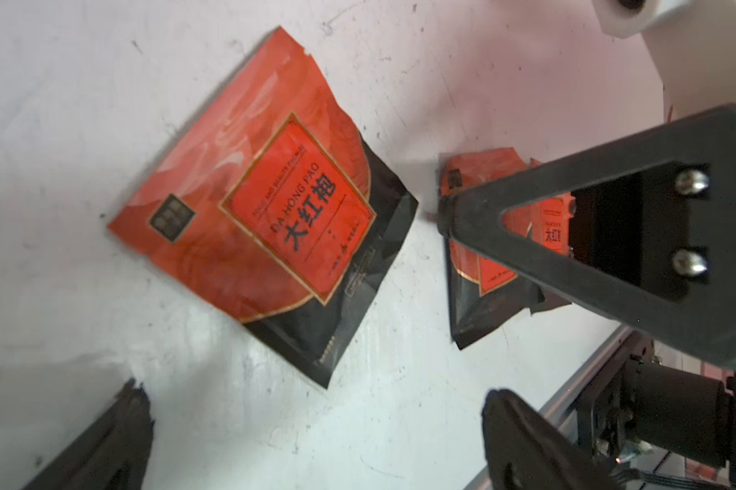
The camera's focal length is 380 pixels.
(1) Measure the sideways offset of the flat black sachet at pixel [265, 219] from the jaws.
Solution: 1.6 cm left
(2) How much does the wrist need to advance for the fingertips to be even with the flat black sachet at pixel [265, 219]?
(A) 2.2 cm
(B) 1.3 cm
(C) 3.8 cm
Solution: C
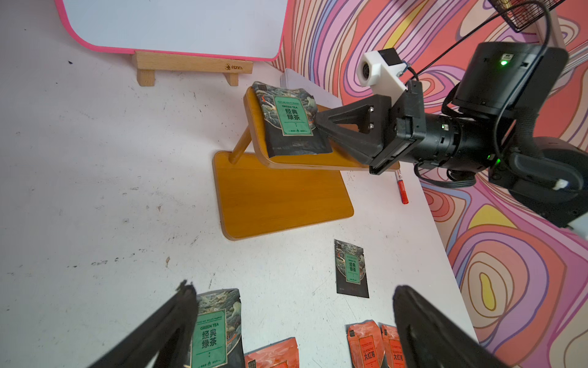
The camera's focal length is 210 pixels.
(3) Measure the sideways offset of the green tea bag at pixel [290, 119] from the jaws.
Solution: 0.5 cm left
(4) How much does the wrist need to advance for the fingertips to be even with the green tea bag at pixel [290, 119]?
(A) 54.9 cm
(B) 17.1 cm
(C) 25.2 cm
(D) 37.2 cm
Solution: B
